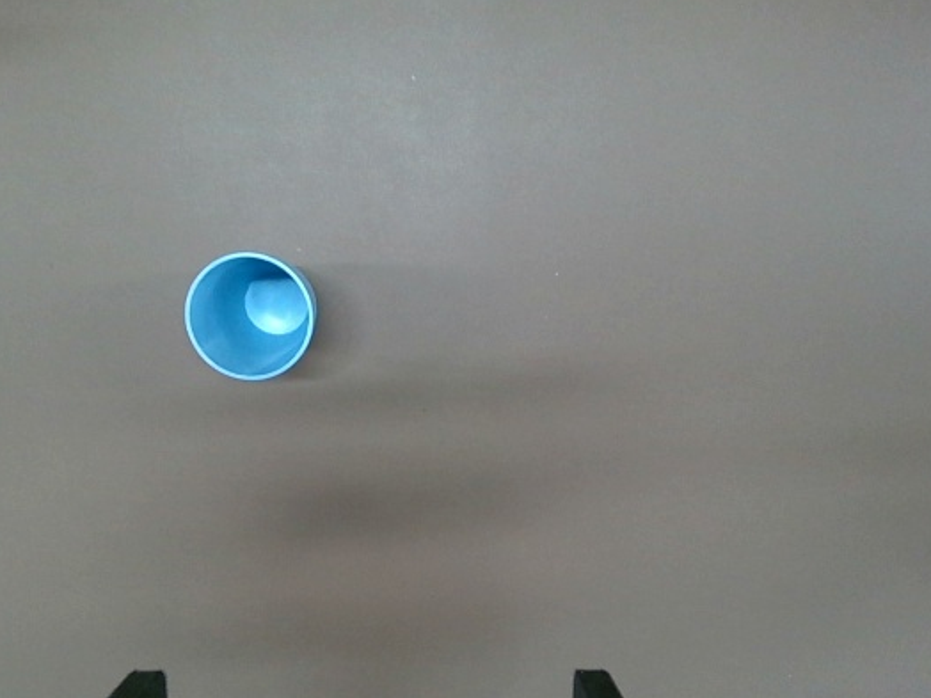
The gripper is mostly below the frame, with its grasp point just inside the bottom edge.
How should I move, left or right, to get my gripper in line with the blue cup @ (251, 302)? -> left
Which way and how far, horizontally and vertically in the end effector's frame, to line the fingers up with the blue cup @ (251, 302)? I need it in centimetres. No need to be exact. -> left: 12 cm, up: 12 cm
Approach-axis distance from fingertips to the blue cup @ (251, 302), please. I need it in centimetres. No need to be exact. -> roughly 37 cm
